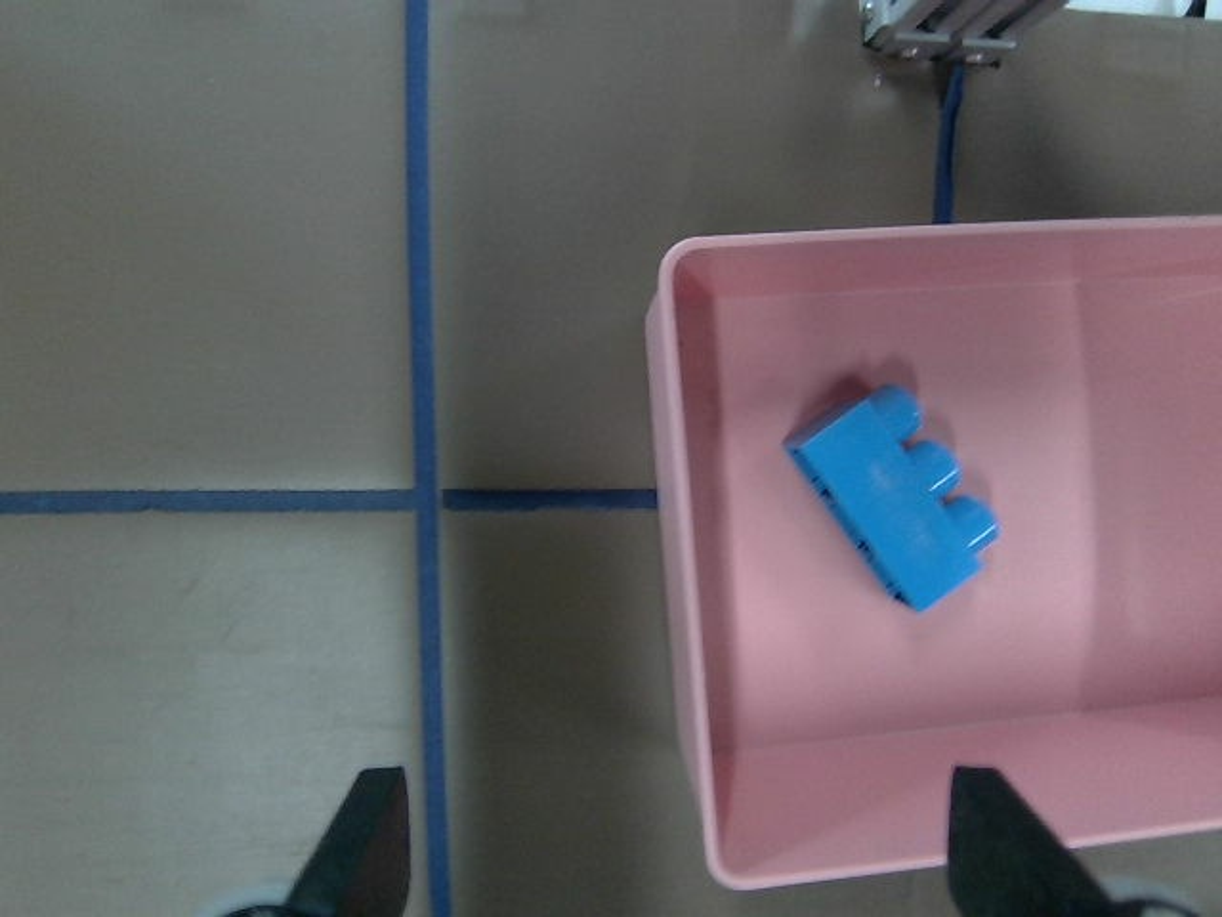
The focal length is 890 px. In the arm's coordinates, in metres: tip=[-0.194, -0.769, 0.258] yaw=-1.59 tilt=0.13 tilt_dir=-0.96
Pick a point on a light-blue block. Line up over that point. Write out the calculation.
Light-blue block: at (884, 488)
Spot straight below the gripper: (587, 565)
Gap right in the picture ≈ 0.130 m
Gap up in the picture ≈ 0.037 m
Picture right, in the arm's axes = (cos(yaw), sin(yaw)) = (cos(-1.59), sin(-1.59)) = (-0.019, -1.000)
Picture up, in the arm's axes = (-sin(yaw), cos(yaw)) = (1.000, -0.019)
Move = gap right * picture right + gap up * picture up = 0.130 * (-0.019, -1.000) + 0.037 * (1.000, -0.019) = (0.035, -0.131) m
Target = tip + move = (-0.194, -0.769) + (0.035, -0.131) = (-0.159, -0.900) m
Length of the move = sqrt(0.035^2 + (-0.131)^2) = 0.136 m
Lined up before moving (within 0.02 m)? 0.136 >= 0.02, so no
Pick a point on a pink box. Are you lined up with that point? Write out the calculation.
Pink box: at (1054, 344)
Spot straight below the gripper: (587, 565)
Gap right in the picture ≈ 0.230 m
Gap up in the picture ≈ 0.102 m
Picture right, in the arm's axes = (cos(yaw), sin(yaw)) = (cos(-1.59), sin(-1.59)) = (-0.019, -1.000)
Picture up, in the arm's axes = (-sin(yaw), cos(yaw)) = (1.000, -0.019)
Move = gap right * picture right + gap up * picture up = 0.230 * (-0.019, -1.000) + 0.102 * (1.000, -0.019) = (0.098, -0.232) m
Target = tip + move = (-0.194, -0.769) + (0.098, -0.232) = (-0.096, -1.001) m
Length of the move = sqrt(0.098^2 + (-0.232)^2) = 0.252 m
Lined up (within 0.02 m)? 0.252 >= 0.02, so no
